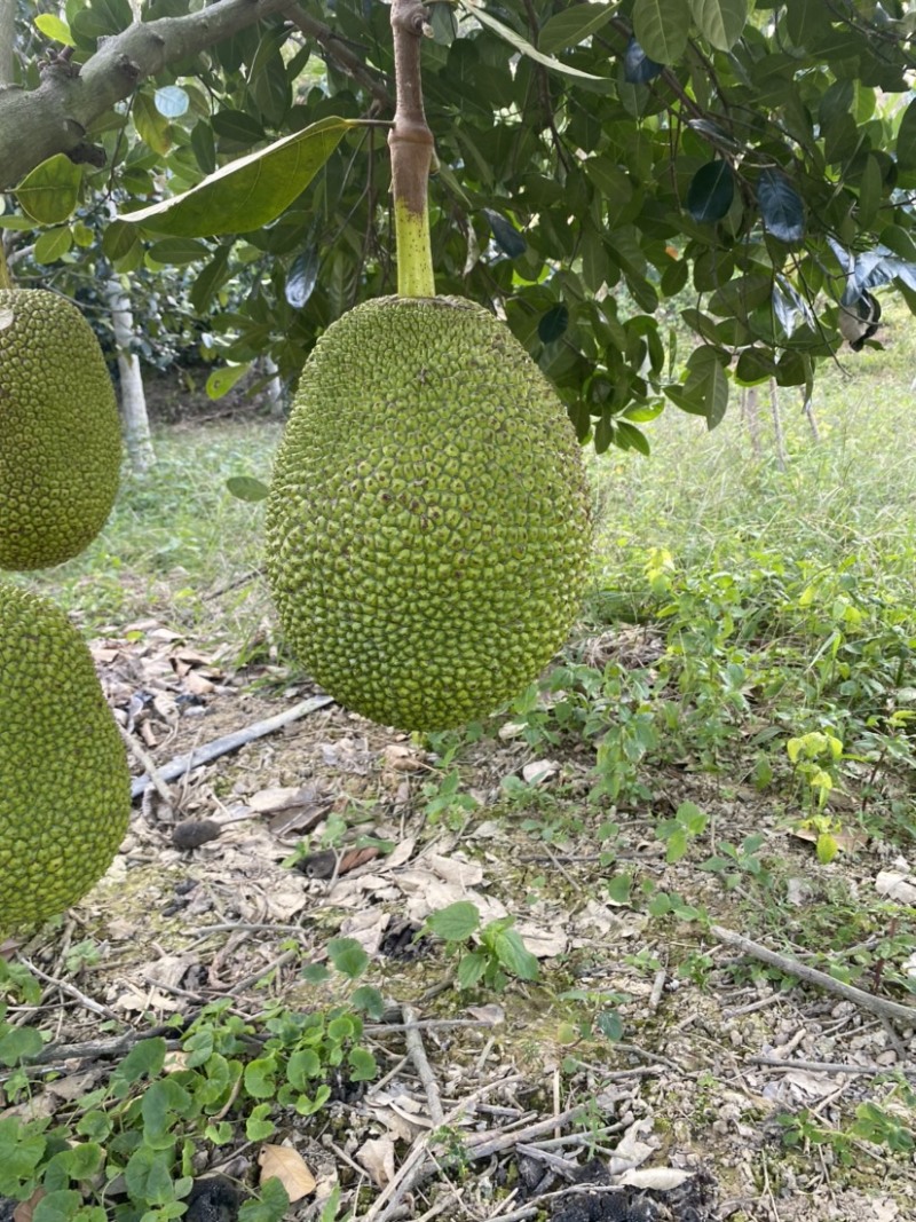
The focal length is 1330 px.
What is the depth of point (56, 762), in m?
1.340
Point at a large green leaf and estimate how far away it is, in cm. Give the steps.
Location: (247, 186)
Endpoints: (149, 230), (360, 125)
Apparent span = √((360 − 149)² + (230 − 125)²) = 236 px
Actual span ≈ 19.5 cm
Depth = focal length × actual span ÷ apparent span = 1330 × 19.5 ÷ 236 = 109.9 cm
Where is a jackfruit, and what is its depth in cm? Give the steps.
Location: (426, 513)
Endpoints: (423, 301), (426, 730)
Apparent span = √((426 − 423)² + (730 − 301)²) = 429 px
Actual span ≈ 39.2 cm
Depth = focal length × actual span ÷ apparent span = 1330 × 39.2 ÷ 429 = 121.5 cm
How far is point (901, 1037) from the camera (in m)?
1.558
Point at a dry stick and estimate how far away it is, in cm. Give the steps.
Location: (231, 742)
Endpoints: (131, 788), (331, 698)
Apparent span = √((331 − 131)² + (788 − 698)²) = 219 px
Actual span ≈ 36.7 cm
Depth = focal length × actual span ÷ apparent span = 1330 × 36.7 ÷ 219 = 222.9 cm
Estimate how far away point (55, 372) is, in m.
1.434
